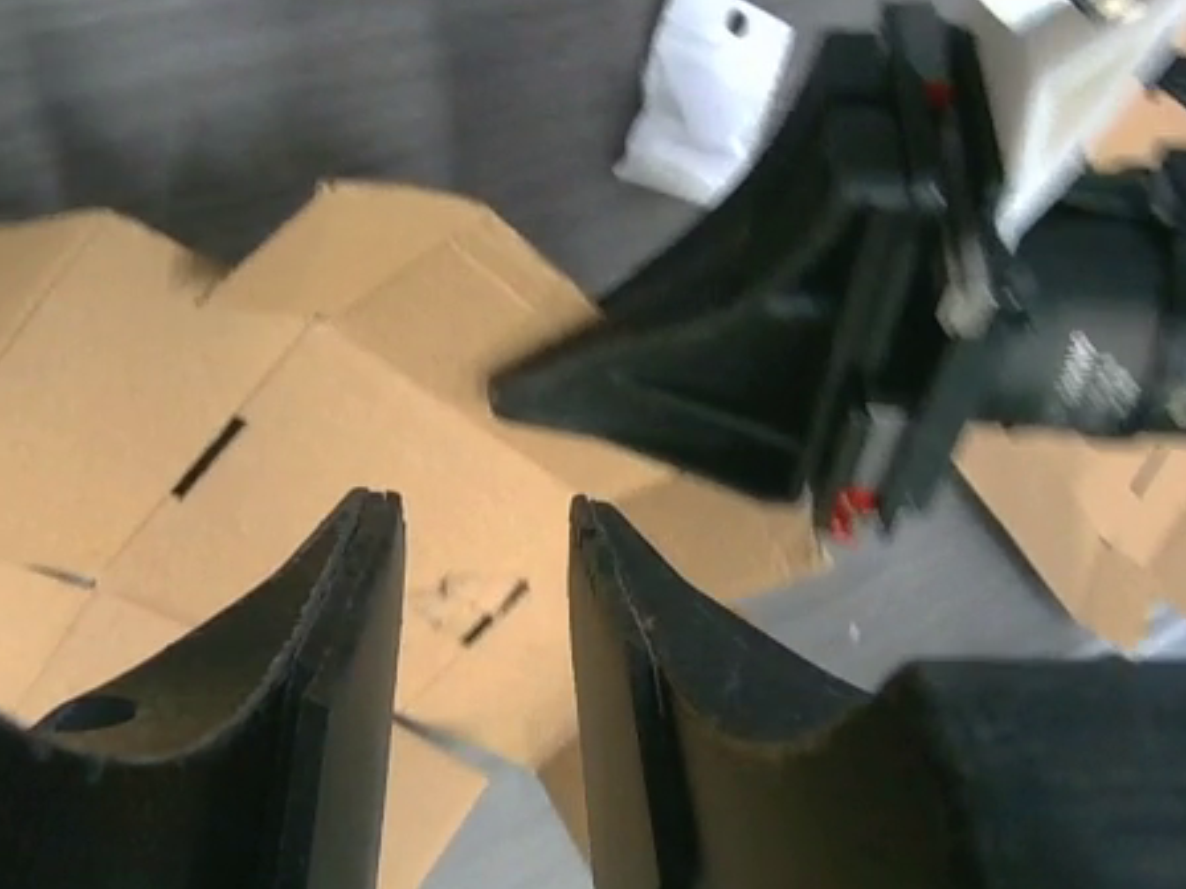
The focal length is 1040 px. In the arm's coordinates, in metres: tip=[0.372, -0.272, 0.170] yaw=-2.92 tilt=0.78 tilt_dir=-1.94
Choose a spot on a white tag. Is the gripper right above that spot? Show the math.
White tag: pixel (718, 48)
Where the gripper would land: (238, 351)
Error right in the picture ≈ 0.168 m
Error up in the picture ≈ 0.079 m
Picture right, in the arm's axes = (cos(yaw), sin(yaw)) = (cos(-2.92), sin(-2.92)) = (-0.976, -0.220)
Picture up, in the arm's axes = (-sin(yaw), cos(yaw)) = (0.220, -0.976)
Move = error right × picture right + error up × picture up = 0.168 × (-0.976, -0.220) + 0.079 × (0.220, -0.976) = (-0.147, -0.114) m
Goal = tip + move = (0.372, -0.272) + (-0.147, -0.114) = (0.225, -0.386) m
Distance to move = √((-0.147)² + (-0.114)²) = 0.186 m
Lined up (within 0.02 m)? 0.186 ≥ 0.02, so no
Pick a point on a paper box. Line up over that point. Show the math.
Paper box: pixel (83, 411)
Where the gripper would land: (238, 351)
Error right in the picture ≈ -0.037 m
Error up in the picture ≈ -0.011 m
Picture right, in the arm's axes = (cos(yaw), sin(yaw)) = (cos(-2.92), sin(-2.92)) = (-0.976, -0.220)
Picture up, in the arm's axes = (-sin(yaw), cos(yaw)) = (0.220, -0.976)
Move = error right × picture right + error up × picture up = -0.037 × (-0.976, -0.220) + (-0.011) × (0.220, -0.976) = (0.034, 0.019) m
Goal = tip + move = (0.372, -0.272) + (0.034, 0.019) = (0.406, -0.253) m
Distance to move = √(0.034² + 0.019²) = 0.039 m
Lined up before moving (within 0.02 m)? 0.039 ≥ 0.02, so no
